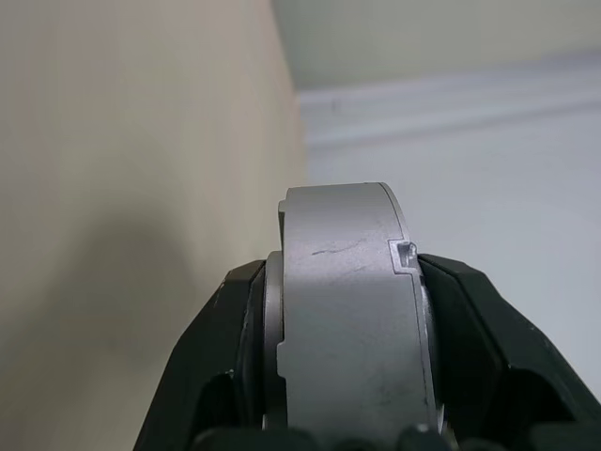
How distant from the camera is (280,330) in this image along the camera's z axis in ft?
0.248

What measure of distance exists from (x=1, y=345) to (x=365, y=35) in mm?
930

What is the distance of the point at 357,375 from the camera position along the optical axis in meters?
0.068

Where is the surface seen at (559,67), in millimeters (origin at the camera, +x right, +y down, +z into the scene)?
(617, -383, 876)

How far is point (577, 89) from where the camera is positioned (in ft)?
2.805

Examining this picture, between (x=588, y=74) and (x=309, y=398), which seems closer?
(x=309, y=398)

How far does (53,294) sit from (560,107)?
3.431 feet

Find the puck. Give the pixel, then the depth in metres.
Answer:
[347, 357], 0.069 metres

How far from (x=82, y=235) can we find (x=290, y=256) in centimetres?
7.8

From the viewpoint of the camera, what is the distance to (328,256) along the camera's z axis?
0.080m

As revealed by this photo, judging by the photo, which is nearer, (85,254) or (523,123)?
(85,254)

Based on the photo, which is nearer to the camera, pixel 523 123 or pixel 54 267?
pixel 54 267

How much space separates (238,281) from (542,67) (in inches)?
42.33

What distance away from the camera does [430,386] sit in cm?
6.8

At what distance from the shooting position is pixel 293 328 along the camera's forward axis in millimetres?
70

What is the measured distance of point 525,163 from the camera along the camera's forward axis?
2.723ft

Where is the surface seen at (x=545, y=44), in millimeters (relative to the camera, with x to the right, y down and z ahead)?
(577, -433, 867)

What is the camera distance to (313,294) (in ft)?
0.242
